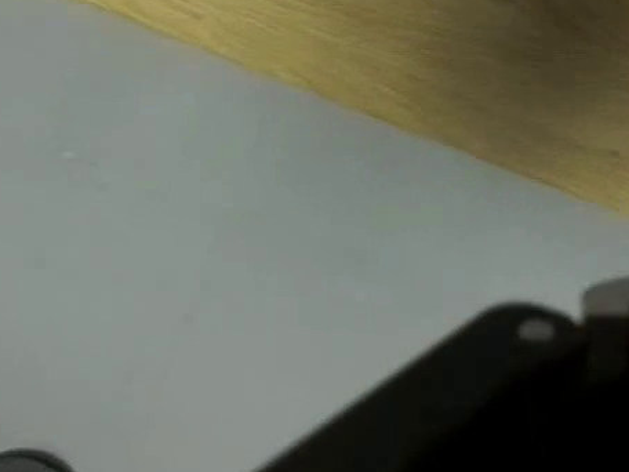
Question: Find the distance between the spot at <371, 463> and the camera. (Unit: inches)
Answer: Around 3.9 inches.

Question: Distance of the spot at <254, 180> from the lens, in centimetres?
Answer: Its depth is about 80.7 centimetres.

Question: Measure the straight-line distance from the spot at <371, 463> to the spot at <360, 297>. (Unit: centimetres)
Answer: Estimated: 67.3 centimetres.

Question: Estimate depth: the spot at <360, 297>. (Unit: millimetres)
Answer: Approximately 772 millimetres.

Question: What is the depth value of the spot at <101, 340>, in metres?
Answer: I'd estimate 0.755 metres.

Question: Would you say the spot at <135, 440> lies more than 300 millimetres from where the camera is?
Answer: Yes

